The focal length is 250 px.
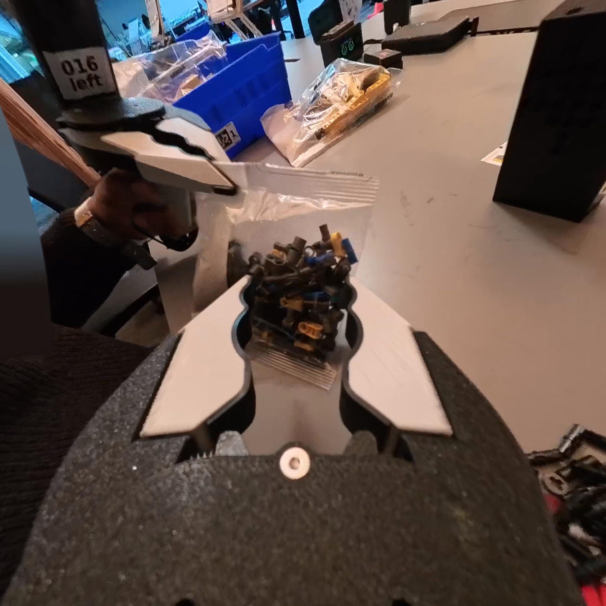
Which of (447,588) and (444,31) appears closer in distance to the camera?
(447,588)

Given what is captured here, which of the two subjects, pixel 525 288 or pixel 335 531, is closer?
pixel 335 531

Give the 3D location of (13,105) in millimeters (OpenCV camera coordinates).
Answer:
(-1344, -918, 1180)

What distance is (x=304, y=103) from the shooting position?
39.8 centimetres

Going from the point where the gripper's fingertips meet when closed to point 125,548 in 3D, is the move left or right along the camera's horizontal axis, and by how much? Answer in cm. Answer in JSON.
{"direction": "left", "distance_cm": 2.9}

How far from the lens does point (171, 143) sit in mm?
186

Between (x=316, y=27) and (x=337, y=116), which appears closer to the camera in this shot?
(x=337, y=116)

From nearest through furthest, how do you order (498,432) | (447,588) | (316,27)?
1. (447,588)
2. (498,432)
3. (316,27)

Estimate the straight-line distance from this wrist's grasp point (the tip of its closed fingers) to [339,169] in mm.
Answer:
219

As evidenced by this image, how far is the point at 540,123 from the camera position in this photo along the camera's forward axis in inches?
5.93

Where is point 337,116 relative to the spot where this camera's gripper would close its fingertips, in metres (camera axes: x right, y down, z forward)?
(0.047, -0.238, 0.191)

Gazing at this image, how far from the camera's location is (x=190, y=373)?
76 millimetres

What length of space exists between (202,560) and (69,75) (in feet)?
0.963

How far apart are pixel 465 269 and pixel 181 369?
0.188 metres

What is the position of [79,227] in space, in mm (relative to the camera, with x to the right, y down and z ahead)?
(-216, -74, 246)

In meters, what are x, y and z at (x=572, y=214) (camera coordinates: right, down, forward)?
(0.179, -0.059, 0.169)

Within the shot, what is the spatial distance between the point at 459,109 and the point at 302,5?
664.3 cm

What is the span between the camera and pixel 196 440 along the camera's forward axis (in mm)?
61

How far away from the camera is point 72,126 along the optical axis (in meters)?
0.178

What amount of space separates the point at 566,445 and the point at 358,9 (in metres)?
4.052

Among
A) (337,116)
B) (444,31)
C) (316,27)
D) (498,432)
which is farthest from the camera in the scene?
(316,27)

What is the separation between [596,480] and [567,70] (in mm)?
193

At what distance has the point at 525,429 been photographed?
0.122 metres

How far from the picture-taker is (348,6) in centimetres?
258.2

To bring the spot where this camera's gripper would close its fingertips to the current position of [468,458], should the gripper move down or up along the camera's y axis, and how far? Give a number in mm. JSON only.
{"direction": "down", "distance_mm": 49}

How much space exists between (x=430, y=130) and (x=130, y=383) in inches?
14.32

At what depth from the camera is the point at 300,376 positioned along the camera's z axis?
0.578ft
